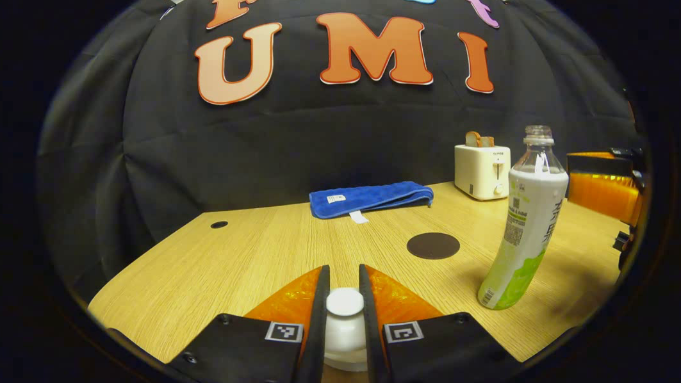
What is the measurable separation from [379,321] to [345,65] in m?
0.660

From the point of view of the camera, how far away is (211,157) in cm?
56.6

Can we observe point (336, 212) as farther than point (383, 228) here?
Yes

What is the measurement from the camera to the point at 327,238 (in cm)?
43.0

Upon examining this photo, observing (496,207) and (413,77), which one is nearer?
(496,207)

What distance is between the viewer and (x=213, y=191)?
611 mm

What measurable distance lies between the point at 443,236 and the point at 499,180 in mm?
284

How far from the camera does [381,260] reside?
1.050 feet

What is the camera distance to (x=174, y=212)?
0.562 meters

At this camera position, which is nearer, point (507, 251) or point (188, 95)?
point (507, 251)

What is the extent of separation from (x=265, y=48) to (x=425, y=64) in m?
0.516

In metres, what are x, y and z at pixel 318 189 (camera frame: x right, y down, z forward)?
(-0.073, -0.008, 0.659)

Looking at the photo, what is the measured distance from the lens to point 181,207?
0.582m

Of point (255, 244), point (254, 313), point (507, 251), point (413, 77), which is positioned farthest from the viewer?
point (413, 77)

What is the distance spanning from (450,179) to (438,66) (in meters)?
0.457

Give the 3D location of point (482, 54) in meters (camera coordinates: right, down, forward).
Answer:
(0.550, -0.587, 0.464)

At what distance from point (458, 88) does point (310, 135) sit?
0.537 m

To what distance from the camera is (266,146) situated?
58.8cm

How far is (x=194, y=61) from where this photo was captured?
426mm

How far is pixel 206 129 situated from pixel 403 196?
2.138 feet

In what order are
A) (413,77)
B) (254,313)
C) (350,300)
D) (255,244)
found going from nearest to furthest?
(254,313) < (350,300) < (255,244) < (413,77)

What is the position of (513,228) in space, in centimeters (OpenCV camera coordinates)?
(15.5, 4.0, 13.2)

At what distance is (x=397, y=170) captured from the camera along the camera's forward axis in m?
0.647
